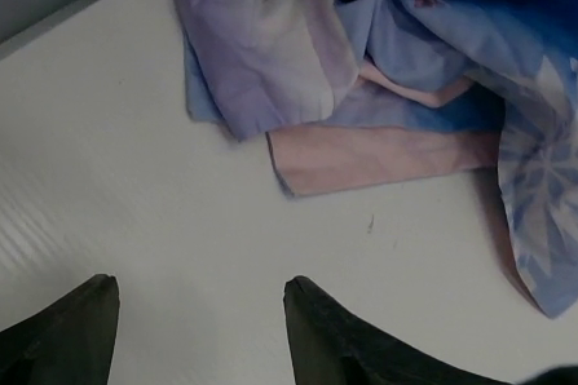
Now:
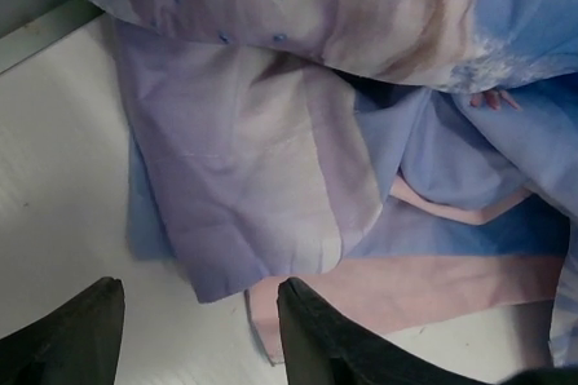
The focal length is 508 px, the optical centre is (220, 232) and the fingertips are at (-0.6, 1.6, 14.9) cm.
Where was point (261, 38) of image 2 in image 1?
out of view
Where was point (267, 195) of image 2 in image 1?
[279, 64]
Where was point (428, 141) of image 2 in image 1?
[389, 35]
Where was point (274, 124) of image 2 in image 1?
[281, 24]
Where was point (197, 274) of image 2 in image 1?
[237, 121]
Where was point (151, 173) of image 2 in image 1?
[201, 60]
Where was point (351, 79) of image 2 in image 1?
out of view
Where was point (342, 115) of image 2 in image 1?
[326, 14]
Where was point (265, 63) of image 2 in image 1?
out of view
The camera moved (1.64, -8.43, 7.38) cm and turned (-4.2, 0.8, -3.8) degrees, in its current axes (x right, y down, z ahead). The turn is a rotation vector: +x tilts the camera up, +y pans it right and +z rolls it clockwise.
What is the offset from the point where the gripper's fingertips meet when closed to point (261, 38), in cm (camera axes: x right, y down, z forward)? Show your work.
Match in image 1: out of view, so can't triangulate
Depth ~ 13.7 cm
Right of the camera = (x - centre x) * depth / focal length = (261 - 220) * 13.7 / 508 = 1.1 cm
Down from the camera = (y - centre y) * depth / focal length = (38 - 232) * 13.7 / 508 = -5.2 cm
From the fingertips = (right, down, depth) - fingertips = (1.1, -5.2, 13.7) - (-0.6, 1.6, 14.9) = (1.7, -6.8, -1.2) cm
If I closed now, would that point be between the fingertips? no
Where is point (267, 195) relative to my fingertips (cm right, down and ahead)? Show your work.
Match in image 1: (279, 64)
Lens distortion: small
With the camera's turn undone = (279, 64) rotated by (4.2, -0.8, 3.8) degrees = (286, 26)
Disparity in y = 26 - 195 = -169 px
Pixels from centre = 26 - 232 = -206 px
Depth = (focal length * move down - pixels from centre * move ahead) / disparity = (508 * (-8.43) - (-206) * 7.38) / (-169) = (-4282.44 - (-1520.28)) / (-169) = -2762.16 / (-169) = 16.3 cm
Right of the camera = (x - centre x) * depth / focal length = (267 - 220) * 16.3 / 508 = 1.5 cm
Down from the camera = (y - centre y) * depth / focal length = (195 - 232) * 16.3 / 508 = -1.2 cm
From the fingertips = (right, down, depth) - fingertips = (1.5, -1.2, 16.3) - (-0.6, 1.6, 14.9) = (2.1, -2.8, 1.4) cm
If I closed now, would that point be between the fingertips? no
